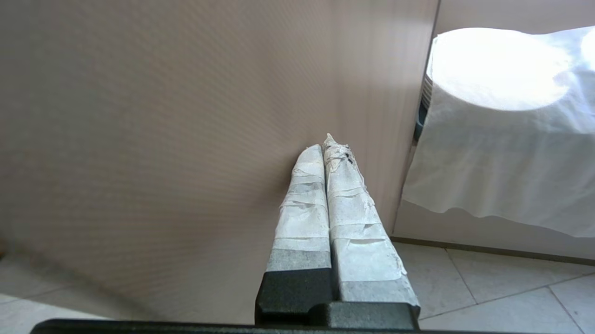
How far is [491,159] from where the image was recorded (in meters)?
0.55

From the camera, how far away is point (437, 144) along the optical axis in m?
0.55

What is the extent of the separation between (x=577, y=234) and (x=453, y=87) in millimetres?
457

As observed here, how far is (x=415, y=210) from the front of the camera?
72.7 cm

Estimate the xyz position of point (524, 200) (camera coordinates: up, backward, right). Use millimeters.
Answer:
(-64, -605, 461)

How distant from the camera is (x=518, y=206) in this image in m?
0.62

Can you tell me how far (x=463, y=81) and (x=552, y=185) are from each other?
0.875 ft

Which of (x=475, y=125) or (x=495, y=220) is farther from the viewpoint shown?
(x=495, y=220)

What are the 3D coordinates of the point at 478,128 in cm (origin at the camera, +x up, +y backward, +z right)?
(7.1, -51.0, 30.9)

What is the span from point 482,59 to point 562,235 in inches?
18.44

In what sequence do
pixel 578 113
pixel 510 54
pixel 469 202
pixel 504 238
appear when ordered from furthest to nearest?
pixel 504 238 > pixel 469 202 > pixel 510 54 > pixel 578 113

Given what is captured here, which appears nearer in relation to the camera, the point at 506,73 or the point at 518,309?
the point at 506,73

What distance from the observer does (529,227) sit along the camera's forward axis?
0.69 metres

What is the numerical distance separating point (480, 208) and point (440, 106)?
11.29 inches

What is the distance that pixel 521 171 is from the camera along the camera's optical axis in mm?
550

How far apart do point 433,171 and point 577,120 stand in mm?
235

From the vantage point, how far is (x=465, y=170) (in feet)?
1.91

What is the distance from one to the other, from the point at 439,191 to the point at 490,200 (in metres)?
0.10

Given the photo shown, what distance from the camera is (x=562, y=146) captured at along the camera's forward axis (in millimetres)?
496

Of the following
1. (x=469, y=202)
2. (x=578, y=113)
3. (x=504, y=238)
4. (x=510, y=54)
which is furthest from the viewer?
(x=504, y=238)

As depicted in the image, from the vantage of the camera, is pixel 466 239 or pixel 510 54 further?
pixel 466 239

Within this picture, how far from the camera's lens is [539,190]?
0.57 metres

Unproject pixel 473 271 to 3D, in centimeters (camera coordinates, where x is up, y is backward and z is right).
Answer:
(-27.7, -80.5, 47.4)
